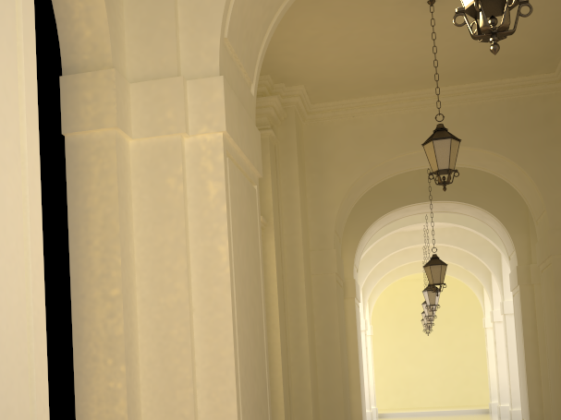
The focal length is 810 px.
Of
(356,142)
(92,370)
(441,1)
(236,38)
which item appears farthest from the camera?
(356,142)

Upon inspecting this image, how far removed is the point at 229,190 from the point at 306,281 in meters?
7.59

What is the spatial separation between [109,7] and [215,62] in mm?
866

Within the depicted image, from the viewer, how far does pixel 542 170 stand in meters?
14.2

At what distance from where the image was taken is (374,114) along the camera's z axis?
14.9 metres

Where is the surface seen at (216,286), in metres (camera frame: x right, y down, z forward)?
(-0.47, 0.57, 5.98)

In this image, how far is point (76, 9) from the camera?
606 centimetres

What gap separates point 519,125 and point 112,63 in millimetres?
9909

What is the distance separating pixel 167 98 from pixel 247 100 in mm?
1265

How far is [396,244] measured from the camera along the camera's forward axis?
91.7ft

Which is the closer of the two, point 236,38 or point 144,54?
point 144,54

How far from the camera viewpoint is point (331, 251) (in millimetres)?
14476

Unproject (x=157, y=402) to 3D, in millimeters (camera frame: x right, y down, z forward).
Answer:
(-900, 1410, 5779)

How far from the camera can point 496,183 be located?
1878 centimetres

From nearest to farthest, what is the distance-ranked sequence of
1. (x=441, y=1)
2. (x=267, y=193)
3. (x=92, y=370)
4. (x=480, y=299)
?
(x=92, y=370)
(x=441, y=1)
(x=267, y=193)
(x=480, y=299)

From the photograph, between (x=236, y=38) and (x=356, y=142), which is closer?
(x=236, y=38)

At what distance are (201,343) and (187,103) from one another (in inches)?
71.4

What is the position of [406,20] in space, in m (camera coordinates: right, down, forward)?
(1.72, -2.58, 11.87)

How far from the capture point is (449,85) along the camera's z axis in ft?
47.6

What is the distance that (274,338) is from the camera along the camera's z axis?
1259cm

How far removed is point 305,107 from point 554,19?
168 inches

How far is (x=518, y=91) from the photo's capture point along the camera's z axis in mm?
14436

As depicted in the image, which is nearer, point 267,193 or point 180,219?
point 180,219
